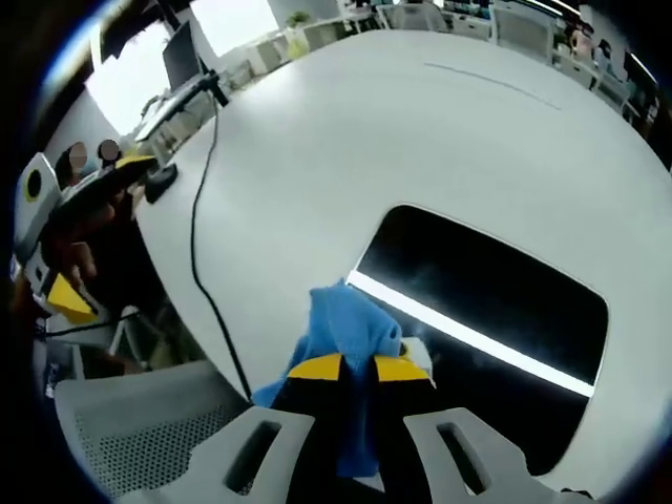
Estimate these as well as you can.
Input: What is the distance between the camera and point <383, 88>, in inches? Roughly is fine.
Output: About 11 in
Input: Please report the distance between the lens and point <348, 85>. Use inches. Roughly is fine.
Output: About 12 in
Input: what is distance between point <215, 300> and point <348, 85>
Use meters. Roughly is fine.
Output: About 0.37 m
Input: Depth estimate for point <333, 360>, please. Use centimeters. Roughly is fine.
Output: About 9 cm
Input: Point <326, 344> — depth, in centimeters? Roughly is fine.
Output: About 11 cm
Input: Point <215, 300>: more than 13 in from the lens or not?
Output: No
